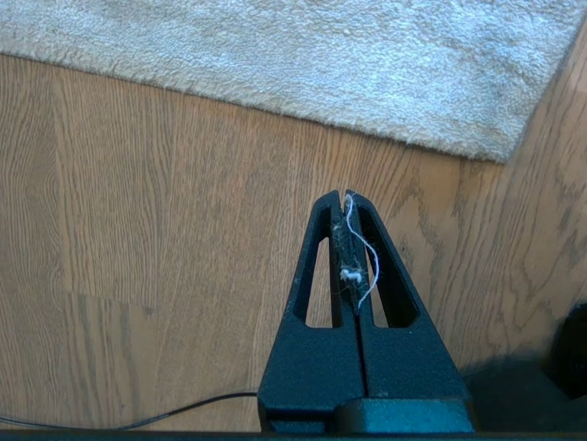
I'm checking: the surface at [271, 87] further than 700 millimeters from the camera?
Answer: no
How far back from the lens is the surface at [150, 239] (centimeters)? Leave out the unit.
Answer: 49.2
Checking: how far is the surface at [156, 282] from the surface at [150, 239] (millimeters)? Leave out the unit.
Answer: 61
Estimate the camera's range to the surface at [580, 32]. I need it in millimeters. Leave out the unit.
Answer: 369
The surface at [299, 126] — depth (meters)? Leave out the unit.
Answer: 0.426
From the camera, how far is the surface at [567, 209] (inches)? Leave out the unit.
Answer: 17.2
